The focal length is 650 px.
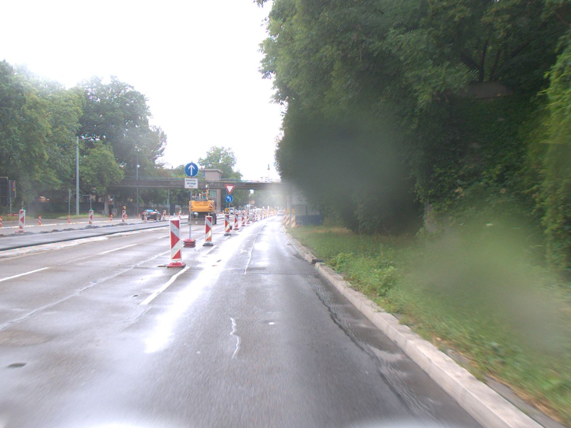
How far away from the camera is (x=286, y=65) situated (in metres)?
16.6

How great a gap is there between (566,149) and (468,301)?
13.3 feet

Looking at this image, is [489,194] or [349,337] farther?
[489,194]

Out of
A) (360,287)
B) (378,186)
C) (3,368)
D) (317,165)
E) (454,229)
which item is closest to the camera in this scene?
(3,368)

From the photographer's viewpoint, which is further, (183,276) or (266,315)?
(183,276)

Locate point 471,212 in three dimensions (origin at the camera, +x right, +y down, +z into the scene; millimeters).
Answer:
(4189, -36, 14692)

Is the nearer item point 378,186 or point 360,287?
point 360,287

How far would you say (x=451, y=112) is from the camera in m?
16.0

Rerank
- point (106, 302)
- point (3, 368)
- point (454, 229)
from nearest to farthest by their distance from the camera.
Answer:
point (3, 368) → point (106, 302) → point (454, 229)

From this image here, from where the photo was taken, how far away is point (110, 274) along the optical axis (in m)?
15.2

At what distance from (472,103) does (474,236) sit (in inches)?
129

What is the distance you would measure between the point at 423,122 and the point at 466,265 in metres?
4.59

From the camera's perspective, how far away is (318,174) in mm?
27866

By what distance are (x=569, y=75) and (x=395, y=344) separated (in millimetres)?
6290

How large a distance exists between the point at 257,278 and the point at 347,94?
5526mm

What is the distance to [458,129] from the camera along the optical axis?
53.0ft

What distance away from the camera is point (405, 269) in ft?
41.9

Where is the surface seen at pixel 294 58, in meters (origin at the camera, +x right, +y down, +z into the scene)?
(0.22, -3.84, 16.86)

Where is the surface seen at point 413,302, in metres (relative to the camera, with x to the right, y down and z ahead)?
(1.73, 1.14, 8.83)

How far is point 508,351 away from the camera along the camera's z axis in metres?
5.81

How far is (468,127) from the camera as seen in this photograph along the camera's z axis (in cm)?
1642

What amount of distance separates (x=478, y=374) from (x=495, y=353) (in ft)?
1.38

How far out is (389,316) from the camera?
29.1ft
